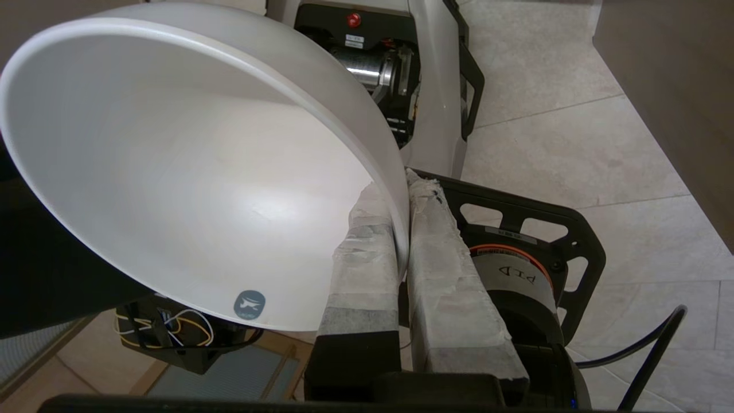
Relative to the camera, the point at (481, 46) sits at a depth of 100.4 cm.
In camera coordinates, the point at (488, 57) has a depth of 101.5 cm.
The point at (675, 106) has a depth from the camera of 43.8 cm.
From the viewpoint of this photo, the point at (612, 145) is 104.5 cm away.
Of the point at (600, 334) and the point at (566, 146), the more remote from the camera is the point at (600, 334).
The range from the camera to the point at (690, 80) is 41.1 cm.
